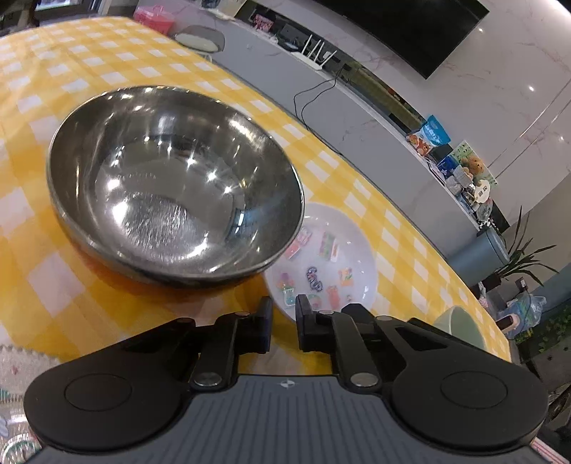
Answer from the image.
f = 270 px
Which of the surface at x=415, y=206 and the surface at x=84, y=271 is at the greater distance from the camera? surface at x=415, y=206
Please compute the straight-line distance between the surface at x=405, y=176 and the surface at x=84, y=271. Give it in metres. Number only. 1.56
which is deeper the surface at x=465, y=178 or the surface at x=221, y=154 surface at x=465, y=178
